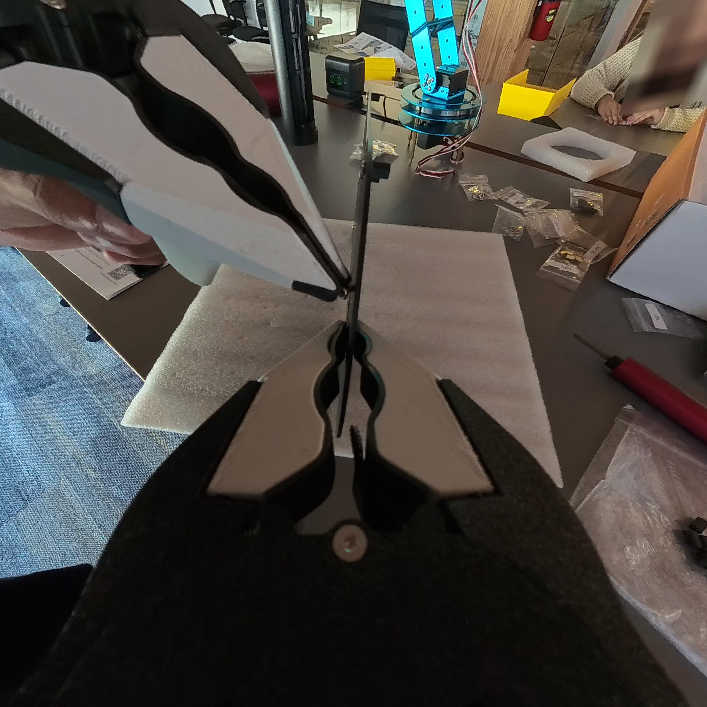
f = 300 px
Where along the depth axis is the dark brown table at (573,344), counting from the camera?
around 26.4 centimeters

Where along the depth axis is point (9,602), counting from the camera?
around 20.8 centimeters

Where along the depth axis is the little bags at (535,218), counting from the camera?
around 35.6 centimeters

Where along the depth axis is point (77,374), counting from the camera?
around 148.4 centimeters

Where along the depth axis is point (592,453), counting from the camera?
around 20.9 centimeters

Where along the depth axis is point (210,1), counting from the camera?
around 414.2 centimeters

